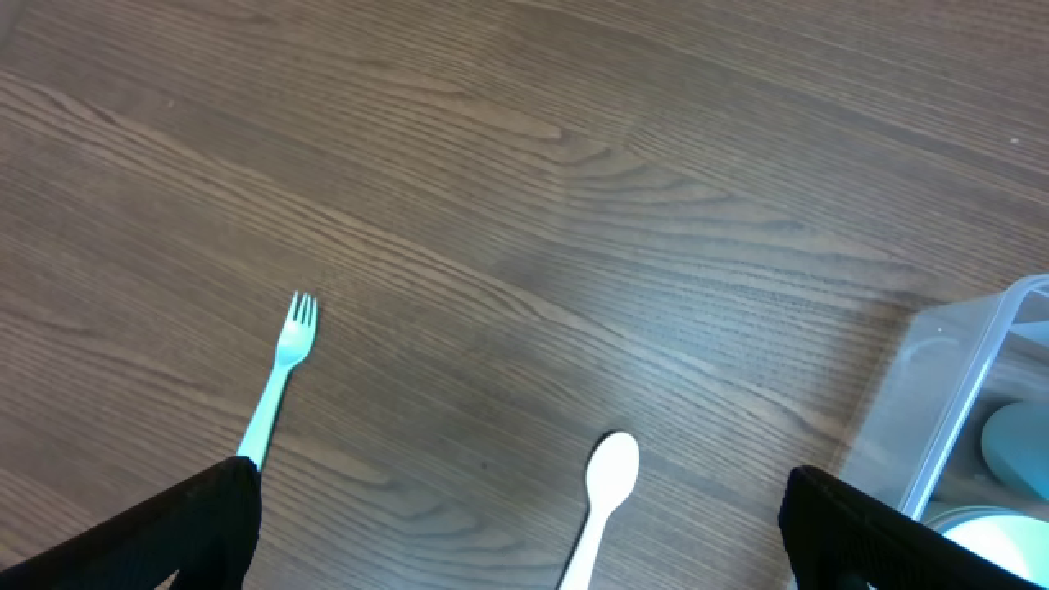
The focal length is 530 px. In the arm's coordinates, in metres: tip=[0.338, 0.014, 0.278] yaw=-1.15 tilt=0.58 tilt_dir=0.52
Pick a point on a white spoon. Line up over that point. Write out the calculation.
White spoon: pixel (613, 466)
Spot straight below the gripper: (549, 392)
Offset right in the image ≈ 0.044 m
Offset up in the image ≈ -0.048 m
Image right, in the arm's axes = (cos(yaw), sin(yaw)) = (cos(-1.15), sin(-1.15)) = (0.408, -0.913)
Image up, in the arm's axes = (-sin(yaw), cos(yaw)) = (0.913, 0.408)
Move = offset right * image right + offset up * image up = 0.044 * (0.408, -0.913) + (-0.048) * (0.913, 0.408) = (-0.026, -0.060) m
Target = tip + move = (0.338, 0.014) + (-0.026, -0.060) = (0.312, -0.046) m
Length of the move = sqrt((-0.026)^2 + (-0.060)^2) = 0.065 m
Already lined up (within 0.02 m)? 0.065 >= 0.02, so no
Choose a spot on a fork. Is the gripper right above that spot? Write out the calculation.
Fork: pixel (300, 325)
Spot straight below the gripper: (549, 392)
Offset right in the image ≈ -0.182 m
Offset up in the image ≈ 0.045 m
Image right, in the arm's axes = (cos(yaw), sin(yaw)) = (cos(-1.15), sin(-1.15)) = (0.408, -0.913)
Image up, in the arm's axes = (-sin(yaw), cos(yaw)) = (0.913, 0.408)
Move = offset right * image right + offset up * image up = -0.182 * (0.408, -0.913) + 0.045 * (0.913, 0.408) = (-0.033, 0.185) m
Target = tip + move = (0.338, 0.014) + (-0.033, 0.185) = (0.305, 0.199) m
Length of the move = sqrt((-0.033)^2 + 0.185^2) = 0.188 m
Lined up (within 0.02 m)? 0.188 >= 0.02, so no
